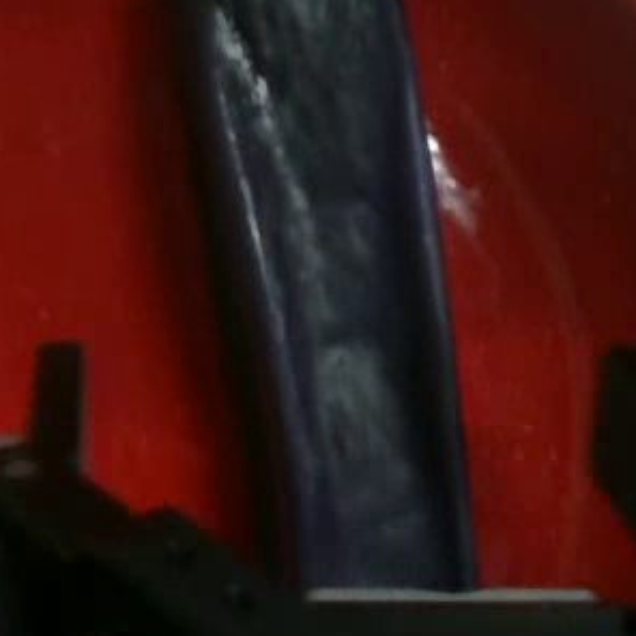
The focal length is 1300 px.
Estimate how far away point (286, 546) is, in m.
0.21
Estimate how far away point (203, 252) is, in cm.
24.0
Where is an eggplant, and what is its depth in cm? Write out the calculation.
Pixel: (323, 239)
Opposite edges: (211, 256), (437, 217)
Span in pixels = sqrt((437 - 211)^2 + (256 - 217)^2) = 229 px
True span ≈ 3.9 cm
Depth = focal length * true span / span in pixels = 1300 * 3.9 / 229 = 22.1 cm
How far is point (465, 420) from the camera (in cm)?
22.0
